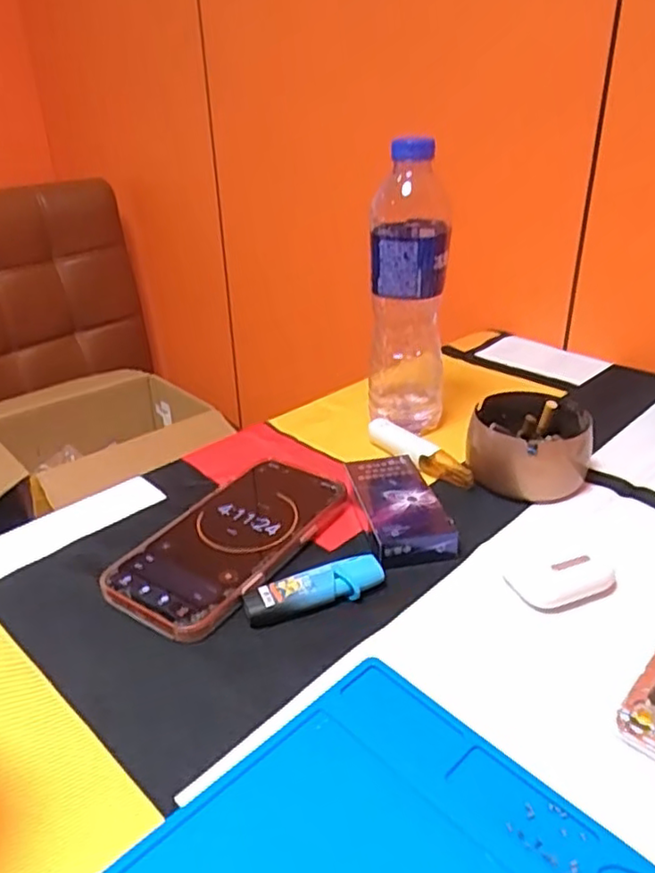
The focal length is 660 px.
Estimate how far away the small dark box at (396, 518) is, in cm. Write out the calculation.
Opposite edges: (385, 457), (427, 562)
Physical span across the line of sight: about 7.7 cm
Span in the image = sqrt((427 - 385)^2 + (562 - 457)^2) = 113 px
Distance = focal length * physical span / span in the image = 660 * 7.7 / 113 = 45.0 cm
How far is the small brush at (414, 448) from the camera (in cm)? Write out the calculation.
Opposite edges: (368, 425), (473, 482)
Physical span across the line of sight: about 9.3 cm
Span in the image = sqrt((473 - 368)^2 + (482 - 425)^2) = 119 px
Distance = focal length * physical span / span in the image = 660 * 9.3 / 119 = 51.6 cm
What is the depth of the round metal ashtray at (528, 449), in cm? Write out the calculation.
Opposite edges: (465, 447), (593, 447)
Physical span across the line of sight: about 9.6 cm
Span in the image = 593 - 465 = 128 px
Distance = focal length * physical span / span in the image = 660 * 9.6 / 128 = 49.5 cm
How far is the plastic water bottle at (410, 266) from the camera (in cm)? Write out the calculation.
Opposite edges: (414, 135), (410, 432)
Physical span across the line of sight: about 23.6 cm
Span in the image = sqrt((414 - 410)^2 + (432 - 135)^2) = 297 px
Distance = focal length * physical span / span in the image = 660 * 23.6 / 297 = 52.4 cm
